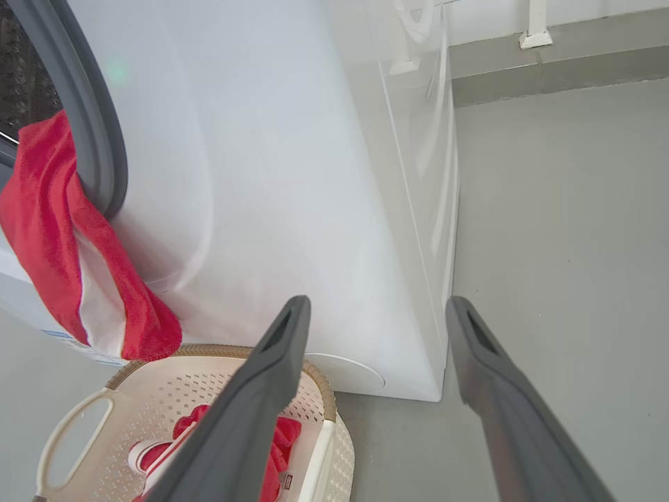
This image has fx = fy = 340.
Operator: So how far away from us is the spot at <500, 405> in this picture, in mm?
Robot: 60 mm
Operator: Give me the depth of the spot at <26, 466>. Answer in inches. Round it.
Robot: 22 in
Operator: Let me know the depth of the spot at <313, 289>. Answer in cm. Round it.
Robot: 27 cm
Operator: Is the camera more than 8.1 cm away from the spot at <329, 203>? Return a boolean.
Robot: true
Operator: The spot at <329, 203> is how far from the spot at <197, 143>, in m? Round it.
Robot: 0.08 m
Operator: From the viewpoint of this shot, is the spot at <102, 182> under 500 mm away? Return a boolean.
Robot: true
